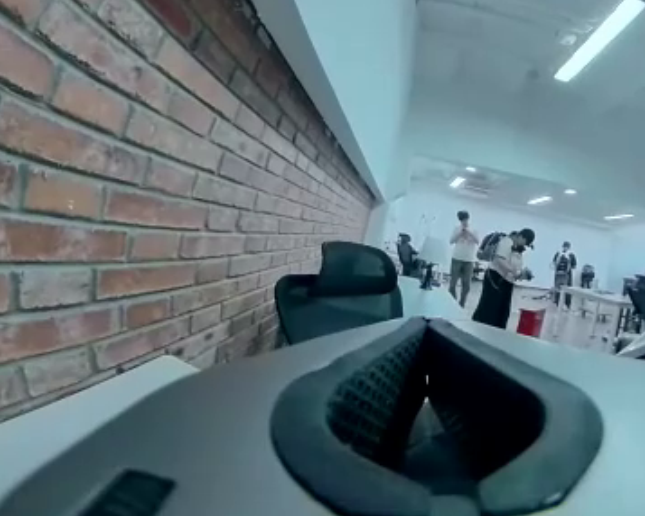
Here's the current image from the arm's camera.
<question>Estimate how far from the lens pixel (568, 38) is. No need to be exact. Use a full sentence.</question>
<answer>The distance between the lens and pixel (568, 38) is 999 millimetres.</answer>
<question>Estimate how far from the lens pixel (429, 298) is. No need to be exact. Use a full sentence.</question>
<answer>The distance between the lens and pixel (429, 298) is 1552 millimetres.</answer>
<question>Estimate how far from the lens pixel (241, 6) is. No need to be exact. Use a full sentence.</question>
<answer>The distance between the lens and pixel (241, 6) is 421 millimetres.</answer>
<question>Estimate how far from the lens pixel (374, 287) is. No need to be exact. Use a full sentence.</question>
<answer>The distance between the lens and pixel (374, 287) is 982 millimetres.</answer>
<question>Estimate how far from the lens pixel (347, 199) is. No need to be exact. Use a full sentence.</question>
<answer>The distance between the lens and pixel (347, 199) is 1824 millimetres.</answer>
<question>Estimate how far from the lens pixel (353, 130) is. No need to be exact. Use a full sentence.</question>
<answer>The distance between the lens and pixel (353, 130) is 978 millimetres.</answer>
